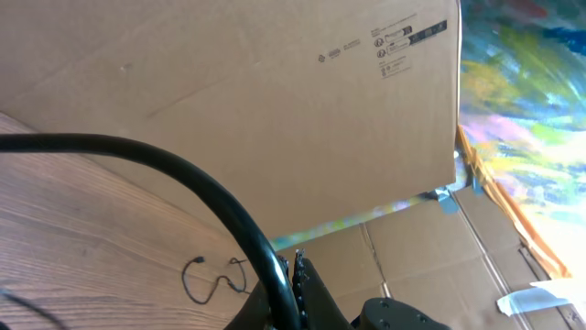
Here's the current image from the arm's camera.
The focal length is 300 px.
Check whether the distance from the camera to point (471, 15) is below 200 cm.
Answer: Yes
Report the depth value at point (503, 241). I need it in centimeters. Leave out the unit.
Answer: 88.9
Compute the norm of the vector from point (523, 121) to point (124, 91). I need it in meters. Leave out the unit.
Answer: 1.219
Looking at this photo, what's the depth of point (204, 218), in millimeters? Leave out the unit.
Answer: 893
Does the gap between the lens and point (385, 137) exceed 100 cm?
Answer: No
